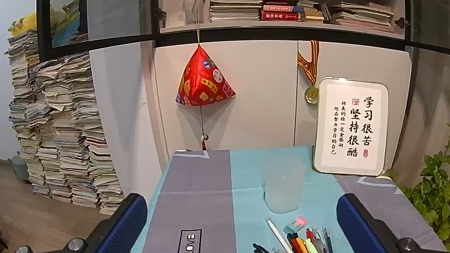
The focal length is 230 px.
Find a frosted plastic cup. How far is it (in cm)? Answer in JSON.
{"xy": [285, 172], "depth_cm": 40.3}
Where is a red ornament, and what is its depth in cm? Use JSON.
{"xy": [203, 84], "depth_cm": 66.0}
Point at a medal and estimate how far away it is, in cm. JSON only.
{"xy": [310, 68], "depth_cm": 77.4}
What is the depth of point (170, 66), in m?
0.767
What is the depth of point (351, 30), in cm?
74.0
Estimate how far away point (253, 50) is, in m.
0.755
